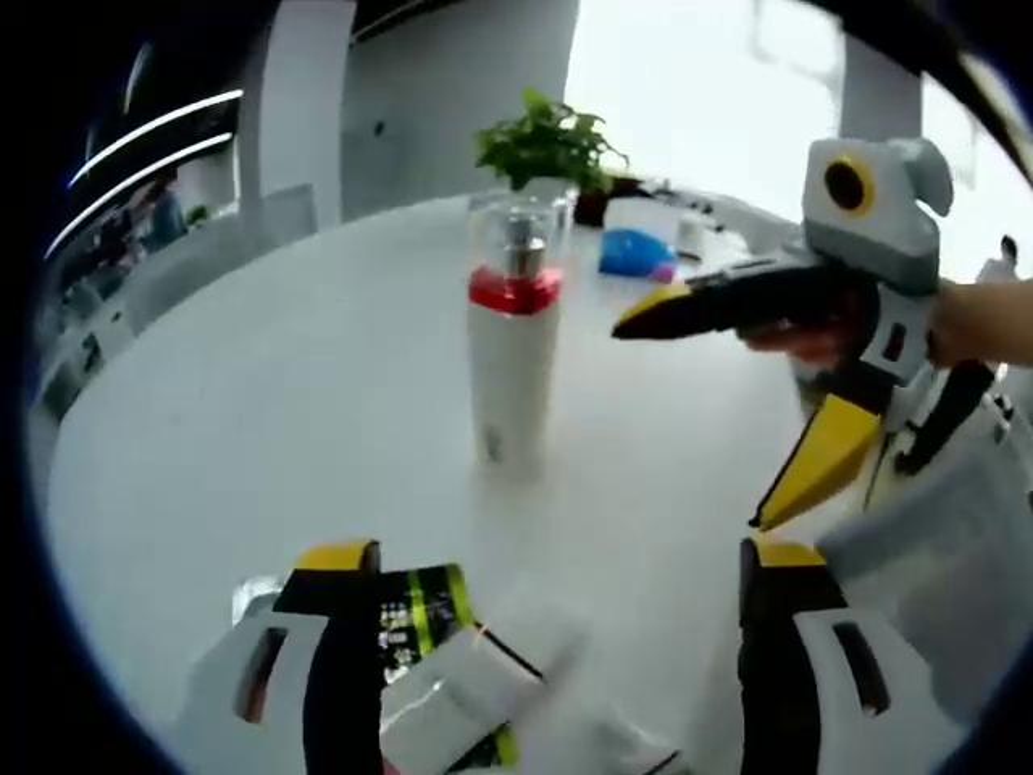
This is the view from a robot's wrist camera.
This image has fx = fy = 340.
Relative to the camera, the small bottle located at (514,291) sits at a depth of 14 cm.
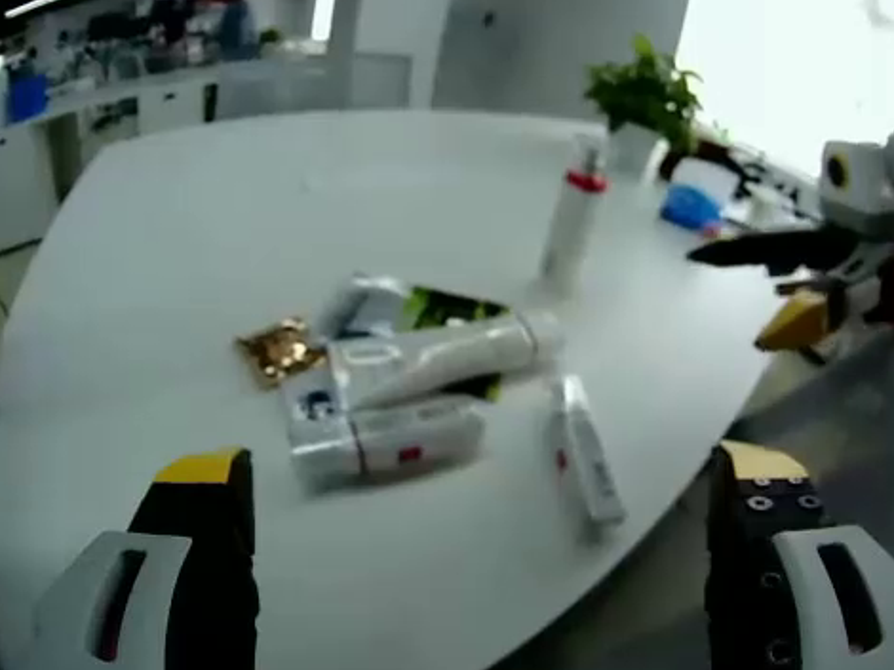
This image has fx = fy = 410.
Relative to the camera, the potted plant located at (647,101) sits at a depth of 90 cm.
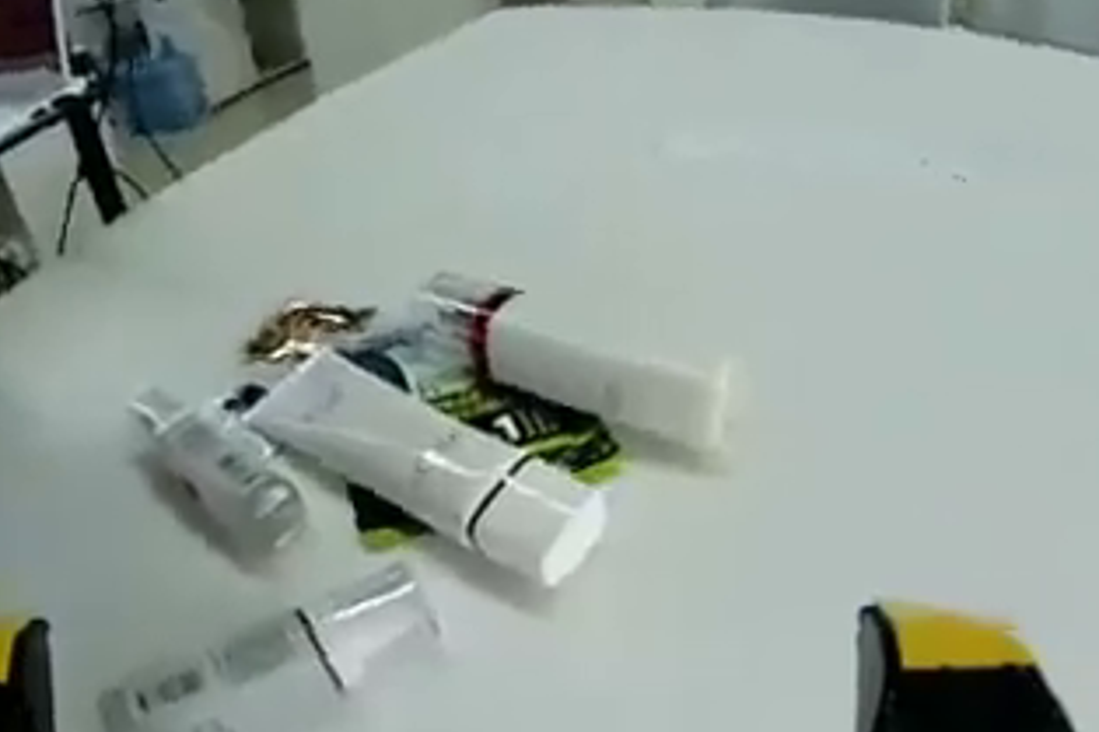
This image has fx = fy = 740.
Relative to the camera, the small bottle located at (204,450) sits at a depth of 31 cm.
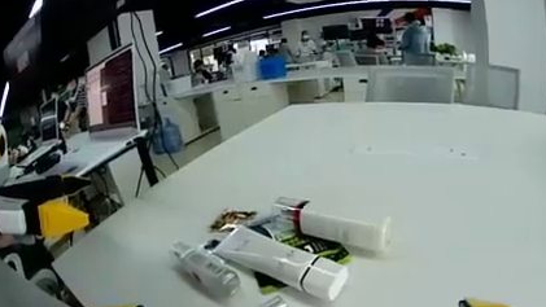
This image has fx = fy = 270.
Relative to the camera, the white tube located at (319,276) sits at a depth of 27 cm.
